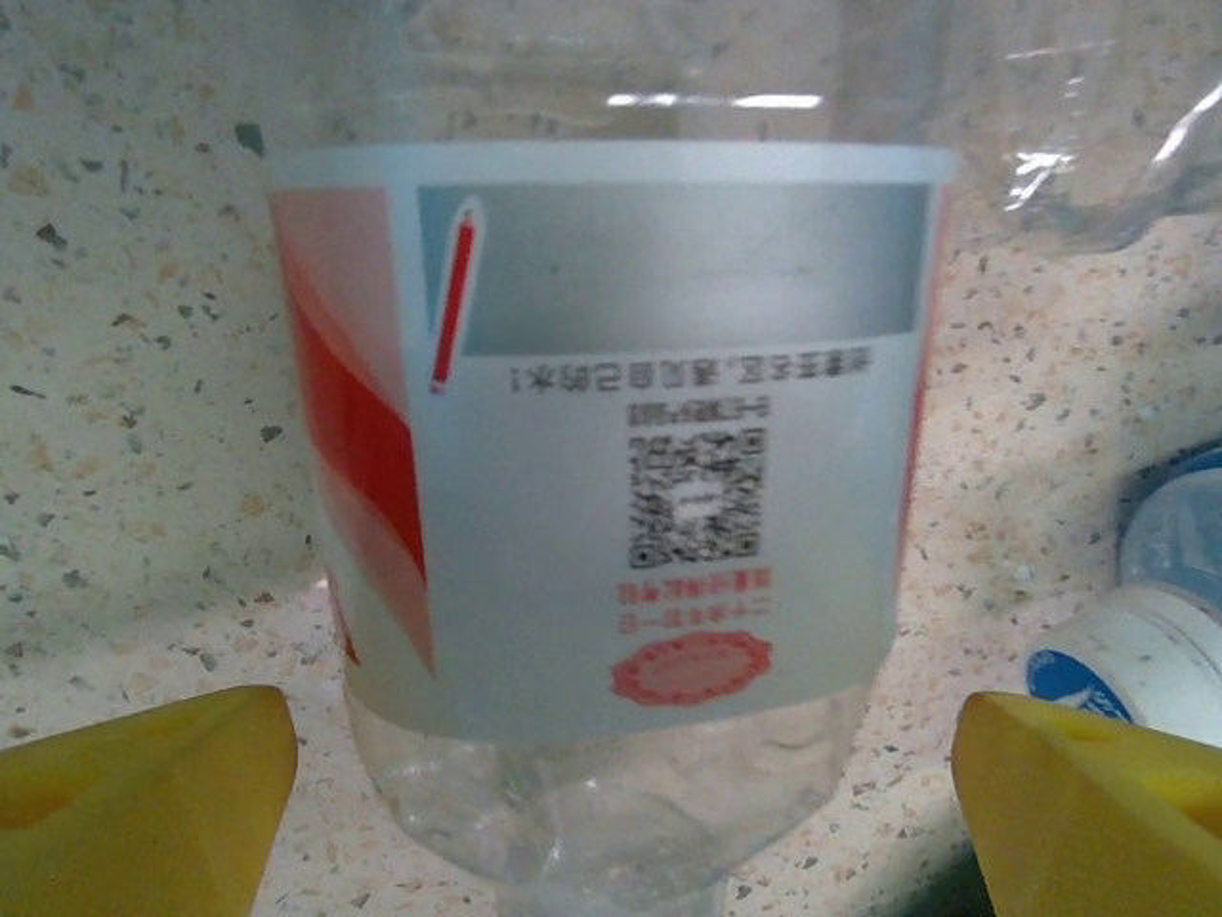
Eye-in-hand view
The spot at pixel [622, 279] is 2.4 inches above the floor.
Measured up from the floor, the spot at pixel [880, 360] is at 2.4 inches.
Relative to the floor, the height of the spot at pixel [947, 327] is 0.0 inches.
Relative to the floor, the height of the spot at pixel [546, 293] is 2.4 inches.
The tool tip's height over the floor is 1.5 inches.
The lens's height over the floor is 4.4 inches.
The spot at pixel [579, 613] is 2.5 inches above the floor.
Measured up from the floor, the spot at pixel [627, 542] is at 2.5 inches.
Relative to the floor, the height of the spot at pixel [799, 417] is 2.4 inches.
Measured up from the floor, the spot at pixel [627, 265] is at 2.4 inches.
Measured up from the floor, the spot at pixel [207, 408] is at 0.0 inches.
